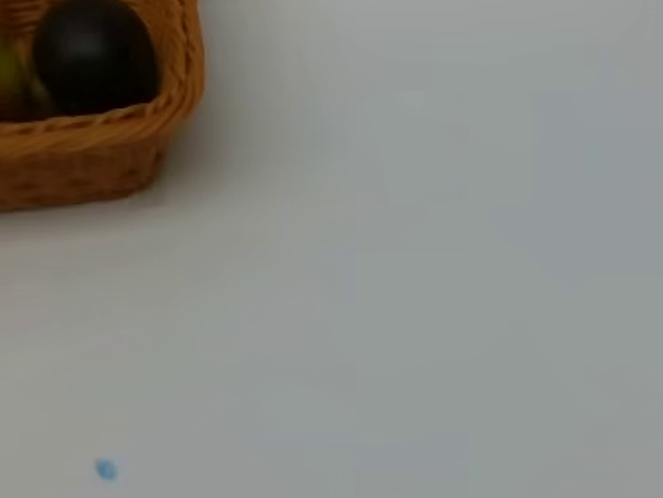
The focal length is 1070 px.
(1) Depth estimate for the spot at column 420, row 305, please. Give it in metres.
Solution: roughly 0.505m
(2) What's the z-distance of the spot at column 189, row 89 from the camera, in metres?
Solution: roughly 0.515m
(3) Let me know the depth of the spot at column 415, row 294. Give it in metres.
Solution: roughly 0.510m
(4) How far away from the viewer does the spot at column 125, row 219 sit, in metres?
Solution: roughly 0.556m
